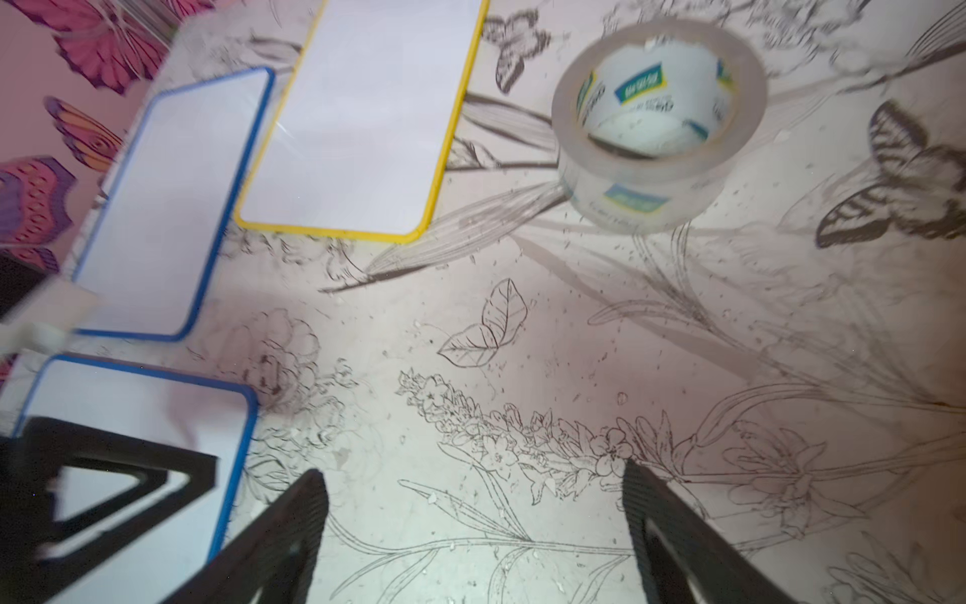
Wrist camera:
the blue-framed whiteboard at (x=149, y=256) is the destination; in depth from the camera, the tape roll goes farther
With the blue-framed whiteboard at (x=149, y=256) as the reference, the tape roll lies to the right in the picture.
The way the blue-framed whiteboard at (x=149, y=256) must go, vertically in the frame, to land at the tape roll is up.
